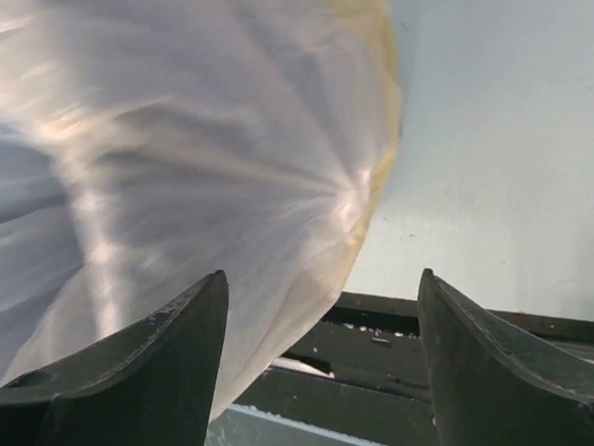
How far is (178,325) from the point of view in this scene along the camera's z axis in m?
0.103

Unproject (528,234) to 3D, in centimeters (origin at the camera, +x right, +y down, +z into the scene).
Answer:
(16.2, 0.8, 33.0)

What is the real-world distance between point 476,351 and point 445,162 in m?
0.275

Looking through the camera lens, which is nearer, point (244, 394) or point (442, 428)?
point (442, 428)

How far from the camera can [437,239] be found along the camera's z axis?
0.368 metres

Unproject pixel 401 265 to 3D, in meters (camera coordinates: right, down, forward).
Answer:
(0.085, 0.034, 0.391)

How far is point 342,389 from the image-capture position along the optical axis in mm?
454

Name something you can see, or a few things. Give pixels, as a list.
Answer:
- bag (126, 127)

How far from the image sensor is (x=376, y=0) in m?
0.336

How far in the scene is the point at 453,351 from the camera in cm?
11.0

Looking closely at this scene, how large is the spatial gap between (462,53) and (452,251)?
0.468ft

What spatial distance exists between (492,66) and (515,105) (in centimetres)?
3.0

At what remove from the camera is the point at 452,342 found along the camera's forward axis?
0.112 metres

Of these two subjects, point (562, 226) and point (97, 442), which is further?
point (562, 226)

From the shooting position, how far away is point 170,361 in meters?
0.097

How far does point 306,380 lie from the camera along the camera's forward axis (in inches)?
18.74

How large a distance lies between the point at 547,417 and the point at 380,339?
365 millimetres
